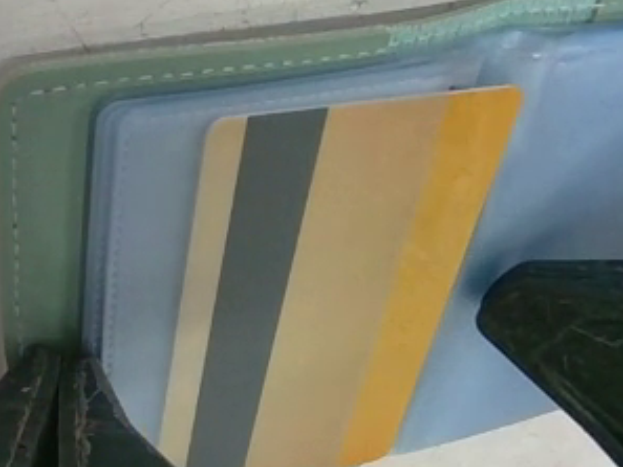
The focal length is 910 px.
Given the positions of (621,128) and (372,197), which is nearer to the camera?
(372,197)

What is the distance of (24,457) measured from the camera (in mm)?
90

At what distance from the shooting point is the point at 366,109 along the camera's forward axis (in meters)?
0.143

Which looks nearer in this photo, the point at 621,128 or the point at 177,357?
the point at 177,357

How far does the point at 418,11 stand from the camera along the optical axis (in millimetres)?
148

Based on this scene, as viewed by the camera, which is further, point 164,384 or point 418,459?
point 418,459

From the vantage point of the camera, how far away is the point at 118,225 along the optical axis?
13.1cm

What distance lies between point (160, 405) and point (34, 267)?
3.9 centimetres

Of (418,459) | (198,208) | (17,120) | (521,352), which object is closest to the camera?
(17,120)

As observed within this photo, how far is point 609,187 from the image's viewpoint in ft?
0.614

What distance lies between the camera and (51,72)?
4.55 inches

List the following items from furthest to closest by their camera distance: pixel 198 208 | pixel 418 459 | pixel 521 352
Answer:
pixel 418 459
pixel 521 352
pixel 198 208

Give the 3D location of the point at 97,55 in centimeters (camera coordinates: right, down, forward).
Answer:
(-2.9, -2.4, 12.0)

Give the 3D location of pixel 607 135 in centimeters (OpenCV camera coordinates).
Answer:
(5.1, -1.7, 17.8)

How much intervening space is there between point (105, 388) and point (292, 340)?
0.050 metres

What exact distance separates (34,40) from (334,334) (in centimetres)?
7.9

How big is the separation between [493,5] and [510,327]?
5.9cm

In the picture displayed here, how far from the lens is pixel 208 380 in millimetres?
158

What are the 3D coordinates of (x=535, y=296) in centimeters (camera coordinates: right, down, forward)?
(3.8, 1.1, 17.3)

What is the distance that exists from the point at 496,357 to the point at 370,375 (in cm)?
3.4

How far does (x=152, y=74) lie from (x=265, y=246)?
3.7cm

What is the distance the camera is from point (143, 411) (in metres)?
0.155

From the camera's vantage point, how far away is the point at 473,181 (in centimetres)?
16.4
